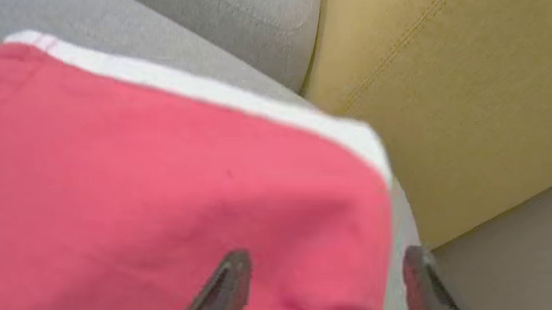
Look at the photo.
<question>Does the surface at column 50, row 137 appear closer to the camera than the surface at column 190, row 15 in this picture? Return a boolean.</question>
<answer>True</answer>
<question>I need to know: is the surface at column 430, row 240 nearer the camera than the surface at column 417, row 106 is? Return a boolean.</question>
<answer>False</answer>
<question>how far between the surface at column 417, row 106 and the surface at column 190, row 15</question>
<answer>0.233 metres</answer>
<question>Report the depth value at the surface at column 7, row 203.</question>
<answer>0.175 metres</answer>
